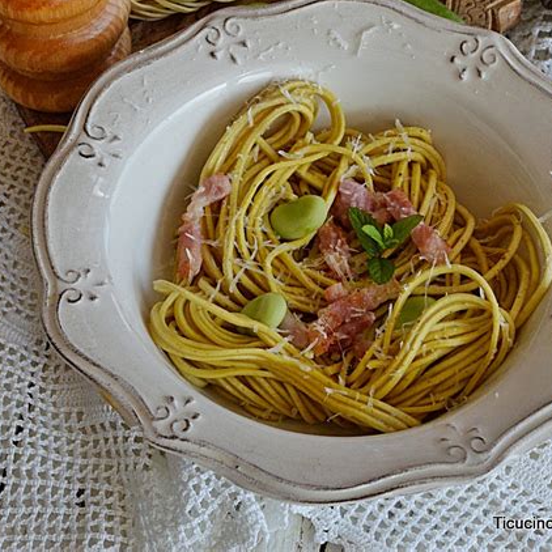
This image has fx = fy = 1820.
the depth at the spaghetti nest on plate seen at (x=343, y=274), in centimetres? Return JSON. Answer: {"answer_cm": 78.1}
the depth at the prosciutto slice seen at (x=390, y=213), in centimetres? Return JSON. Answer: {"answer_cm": 79.3}
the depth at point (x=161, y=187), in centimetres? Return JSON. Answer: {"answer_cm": 79.8}
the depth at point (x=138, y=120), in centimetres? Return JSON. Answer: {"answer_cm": 78.2}
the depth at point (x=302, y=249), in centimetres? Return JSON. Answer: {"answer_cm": 80.2}
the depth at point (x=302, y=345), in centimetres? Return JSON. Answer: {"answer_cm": 76.2}
